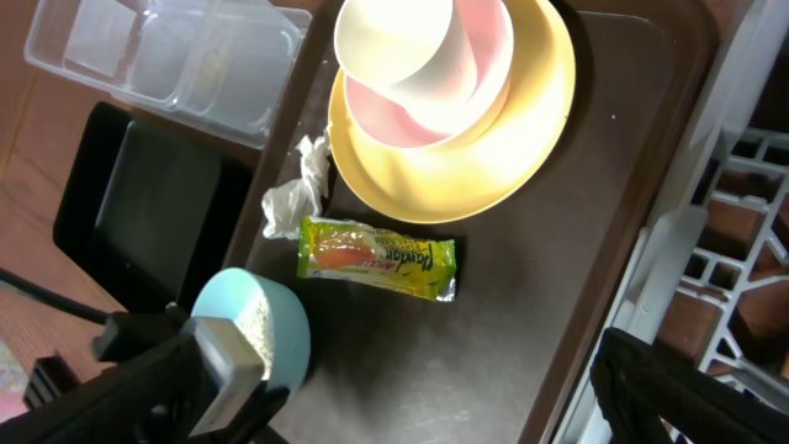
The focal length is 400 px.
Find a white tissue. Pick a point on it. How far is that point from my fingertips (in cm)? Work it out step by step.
Where the fingertips would meet: pixel (389, 367), depth ~ 9.5 cm
White tissue: pixel (291, 201), depth ~ 32.5 cm
Forward = object depth - fingertip depth = 32.5 - 9.5 = 23.0 cm
Right of the fingertips ~ -8.0 cm
Down from the fingertips ~ -5.0 cm
Total distance = sqrt(forward**2 + right**2 + down**2) = sqrt(23.0**2 + (-8.0)**2 + (-5.0)**2) = 24.9 cm
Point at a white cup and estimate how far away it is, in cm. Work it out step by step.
Location: (403, 53)
Opposite edges: (337, 54), (472, 54)
Size in pixels = 472 - 337 = 135 px
True size ~ 7.9 cm
Depth = focal length * true size / size in pixels = 400 * 7.9 / 135 = 23.4 cm
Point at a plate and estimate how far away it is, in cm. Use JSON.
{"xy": [423, 185], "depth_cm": 29.8}
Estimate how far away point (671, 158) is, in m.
0.224
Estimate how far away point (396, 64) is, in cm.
22.6
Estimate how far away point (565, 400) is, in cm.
23.3
